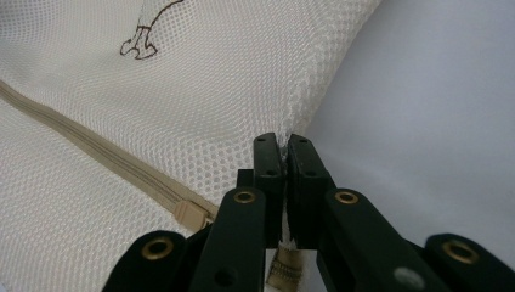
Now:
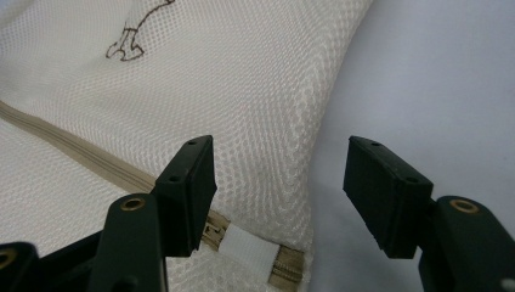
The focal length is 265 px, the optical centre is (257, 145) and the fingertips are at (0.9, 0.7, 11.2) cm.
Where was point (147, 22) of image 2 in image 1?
[160, 20]
